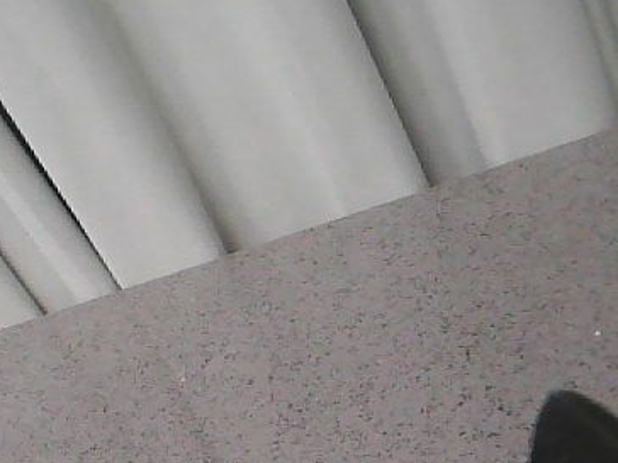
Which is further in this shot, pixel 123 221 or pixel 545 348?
pixel 123 221

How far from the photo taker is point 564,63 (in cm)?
57.8

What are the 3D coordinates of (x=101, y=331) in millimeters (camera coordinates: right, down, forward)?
(-160, 77, 630)

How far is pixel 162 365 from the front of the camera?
1.838 feet

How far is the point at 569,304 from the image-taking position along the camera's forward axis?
1.515 feet

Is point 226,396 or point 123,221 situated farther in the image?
point 123,221

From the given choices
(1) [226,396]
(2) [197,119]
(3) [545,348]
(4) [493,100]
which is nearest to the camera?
(3) [545,348]

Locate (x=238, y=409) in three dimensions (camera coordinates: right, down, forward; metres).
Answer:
(-0.042, 0.106, 0.491)

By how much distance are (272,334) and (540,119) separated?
242 millimetres

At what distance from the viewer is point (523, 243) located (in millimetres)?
521

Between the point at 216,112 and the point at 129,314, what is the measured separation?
16.9 centimetres

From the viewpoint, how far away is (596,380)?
41.1 cm

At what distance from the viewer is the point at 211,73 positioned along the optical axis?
2.001 ft

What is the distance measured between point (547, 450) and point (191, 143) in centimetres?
55.1

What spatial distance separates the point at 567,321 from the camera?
451 mm

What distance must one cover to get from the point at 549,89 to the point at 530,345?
21.5cm

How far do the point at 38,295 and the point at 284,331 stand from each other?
264mm

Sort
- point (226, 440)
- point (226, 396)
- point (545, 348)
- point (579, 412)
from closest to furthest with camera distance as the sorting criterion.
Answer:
point (579, 412) < point (545, 348) < point (226, 440) < point (226, 396)

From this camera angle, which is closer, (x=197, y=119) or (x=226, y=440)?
(x=226, y=440)

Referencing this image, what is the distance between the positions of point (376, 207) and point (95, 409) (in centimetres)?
24.9

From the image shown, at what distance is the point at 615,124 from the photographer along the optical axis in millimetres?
601

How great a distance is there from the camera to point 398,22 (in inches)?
22.77

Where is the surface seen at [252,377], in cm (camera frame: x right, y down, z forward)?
(-3.5, 9.0, 51.2)
